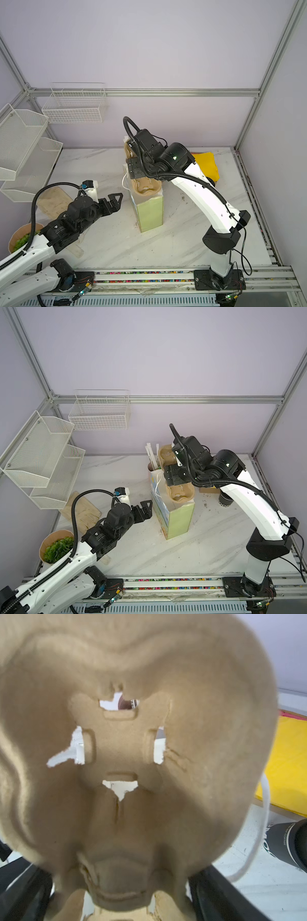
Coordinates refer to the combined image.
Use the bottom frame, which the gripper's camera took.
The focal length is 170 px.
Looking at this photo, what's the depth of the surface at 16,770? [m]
0.054 metres
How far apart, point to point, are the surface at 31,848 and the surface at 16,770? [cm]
3.0 centimetres
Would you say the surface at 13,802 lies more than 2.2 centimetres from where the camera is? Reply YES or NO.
YES
